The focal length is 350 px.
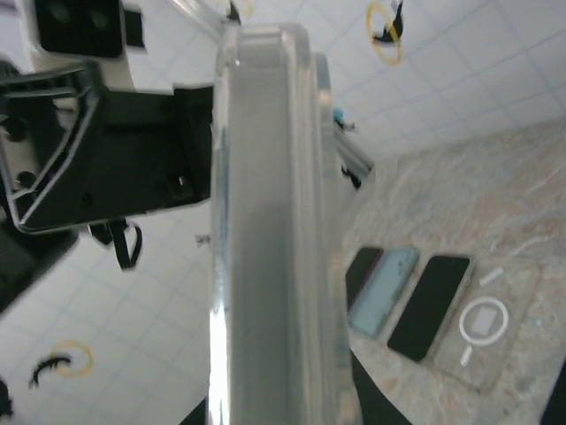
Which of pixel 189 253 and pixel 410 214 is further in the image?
pixel 189 253

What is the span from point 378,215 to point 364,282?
172mm

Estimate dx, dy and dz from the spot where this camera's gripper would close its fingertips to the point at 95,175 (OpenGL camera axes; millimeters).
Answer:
(-97, 53, -76)

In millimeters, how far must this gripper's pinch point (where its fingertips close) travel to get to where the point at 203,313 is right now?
752

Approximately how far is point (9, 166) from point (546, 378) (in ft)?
1.324

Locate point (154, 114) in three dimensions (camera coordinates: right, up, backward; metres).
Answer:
(-0.074, 0.055, -0.194)

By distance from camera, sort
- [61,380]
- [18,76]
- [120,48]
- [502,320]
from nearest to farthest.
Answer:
[18,76] → [120,48] → [502,320] → [61,380]

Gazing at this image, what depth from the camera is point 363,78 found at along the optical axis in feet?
2.196

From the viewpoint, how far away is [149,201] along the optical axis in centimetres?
18.8

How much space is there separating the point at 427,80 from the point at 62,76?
0.586 meters

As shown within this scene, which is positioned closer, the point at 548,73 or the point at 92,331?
the point at 548,73

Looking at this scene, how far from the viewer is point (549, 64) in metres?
0.441

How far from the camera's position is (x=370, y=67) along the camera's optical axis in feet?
2.077

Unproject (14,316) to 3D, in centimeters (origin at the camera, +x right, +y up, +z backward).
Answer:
(-52.9, -20.1, -66.7)

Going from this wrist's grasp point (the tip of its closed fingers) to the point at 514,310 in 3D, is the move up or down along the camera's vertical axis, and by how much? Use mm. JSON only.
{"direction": "down", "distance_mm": 65}

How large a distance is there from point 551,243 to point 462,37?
303 mm

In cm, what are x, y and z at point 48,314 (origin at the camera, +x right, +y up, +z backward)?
(-47.8, -20.4, -68.7)

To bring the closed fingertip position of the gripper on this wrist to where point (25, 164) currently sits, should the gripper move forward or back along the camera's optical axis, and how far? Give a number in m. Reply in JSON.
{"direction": "forward", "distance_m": 0.050}

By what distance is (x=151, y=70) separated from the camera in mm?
757

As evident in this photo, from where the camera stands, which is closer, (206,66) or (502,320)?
(502,320)

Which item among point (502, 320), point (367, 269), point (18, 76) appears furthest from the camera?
point (367, 269)

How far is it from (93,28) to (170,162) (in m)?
0.079

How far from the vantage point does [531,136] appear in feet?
1.622

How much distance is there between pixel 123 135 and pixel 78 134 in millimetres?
71

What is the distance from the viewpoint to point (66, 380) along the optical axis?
698 millimetres

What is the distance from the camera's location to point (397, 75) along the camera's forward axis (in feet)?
2.006

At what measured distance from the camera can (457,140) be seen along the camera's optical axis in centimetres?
65.3
